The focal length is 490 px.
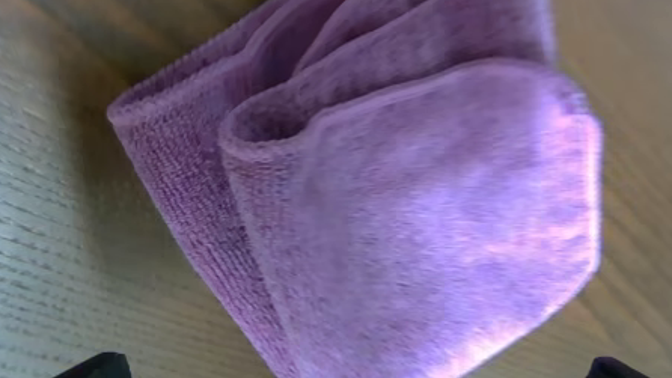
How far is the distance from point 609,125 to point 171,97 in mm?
211

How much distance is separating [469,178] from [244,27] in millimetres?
87

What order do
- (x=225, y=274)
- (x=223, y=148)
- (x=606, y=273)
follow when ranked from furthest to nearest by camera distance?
(x=606, y=273) → (x=225, y=274) → (x=223, y=148)

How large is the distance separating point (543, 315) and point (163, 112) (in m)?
0.160

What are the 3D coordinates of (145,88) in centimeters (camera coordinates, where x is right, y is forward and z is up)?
(-5.4, 14.1, 2.8)

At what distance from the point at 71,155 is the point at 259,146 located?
0.057 m

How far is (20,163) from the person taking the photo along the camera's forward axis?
0.133 metres

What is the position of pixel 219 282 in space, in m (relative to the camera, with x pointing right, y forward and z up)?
(-0.034, 0.145, -0.028)

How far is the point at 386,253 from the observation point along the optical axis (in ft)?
0.520

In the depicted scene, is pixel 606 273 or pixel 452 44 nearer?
pixel 452 44

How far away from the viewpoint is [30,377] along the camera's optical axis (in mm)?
146

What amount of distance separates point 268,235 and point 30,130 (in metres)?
0.069

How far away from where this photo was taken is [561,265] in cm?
19.0

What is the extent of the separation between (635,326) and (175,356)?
0.280 m

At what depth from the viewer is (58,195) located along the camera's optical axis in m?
0.139

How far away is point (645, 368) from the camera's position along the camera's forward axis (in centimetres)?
31.9

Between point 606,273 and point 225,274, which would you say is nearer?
point 225,274

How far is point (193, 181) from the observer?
0.439 ft

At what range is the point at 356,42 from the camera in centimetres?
14.2

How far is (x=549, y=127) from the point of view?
166 millimetres

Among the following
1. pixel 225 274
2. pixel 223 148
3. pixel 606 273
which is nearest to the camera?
pixel 223 148

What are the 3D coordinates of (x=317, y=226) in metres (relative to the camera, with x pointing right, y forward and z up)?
(-0.005, 0.141, -0.011)
